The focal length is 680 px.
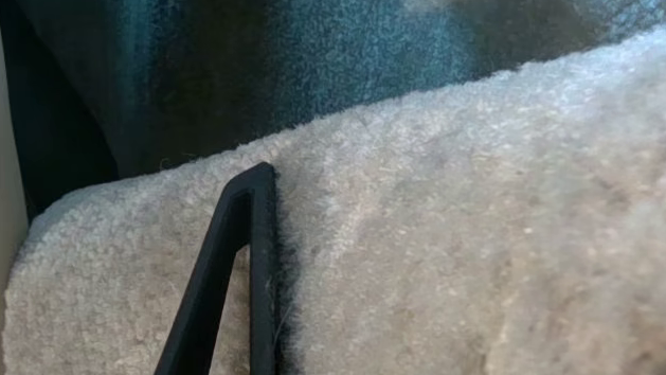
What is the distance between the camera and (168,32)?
374 millimetres

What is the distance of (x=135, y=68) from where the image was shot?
431 millimetres

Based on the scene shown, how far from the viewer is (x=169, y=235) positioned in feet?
0.47

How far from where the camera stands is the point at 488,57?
204 millimetres

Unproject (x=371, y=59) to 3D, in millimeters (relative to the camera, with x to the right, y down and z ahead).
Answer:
(13, -45, 247)

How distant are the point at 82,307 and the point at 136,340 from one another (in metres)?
0.02

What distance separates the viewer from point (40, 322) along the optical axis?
0.536 feet

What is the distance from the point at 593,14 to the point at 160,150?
1.030 feet

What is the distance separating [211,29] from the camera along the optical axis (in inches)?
13.18

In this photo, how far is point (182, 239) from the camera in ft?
0.47

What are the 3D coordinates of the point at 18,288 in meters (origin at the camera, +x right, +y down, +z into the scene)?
(-0.088, 0.028, 0.182)

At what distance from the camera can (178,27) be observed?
0.36 metres

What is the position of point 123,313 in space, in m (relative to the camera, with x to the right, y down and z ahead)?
(-0.046, 0.028, 0.146)

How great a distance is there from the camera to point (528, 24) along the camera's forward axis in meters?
0.19
